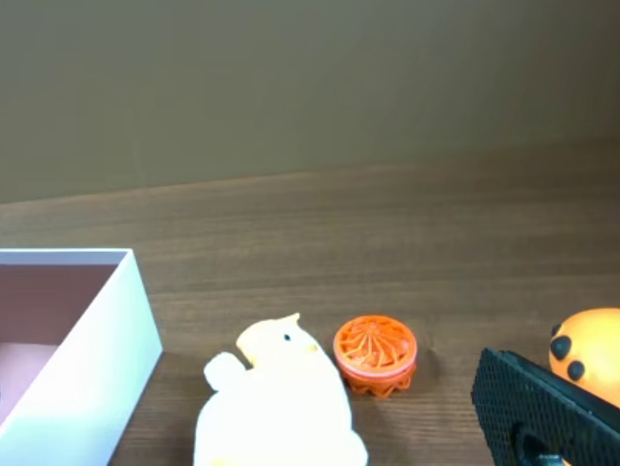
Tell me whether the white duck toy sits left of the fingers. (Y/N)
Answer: N
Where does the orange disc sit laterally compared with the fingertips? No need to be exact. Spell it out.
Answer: right by eight centimetres
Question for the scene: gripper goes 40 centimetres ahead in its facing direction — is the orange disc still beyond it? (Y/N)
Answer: N
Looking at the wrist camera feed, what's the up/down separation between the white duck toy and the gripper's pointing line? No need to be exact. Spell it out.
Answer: down by thirteen centimetres
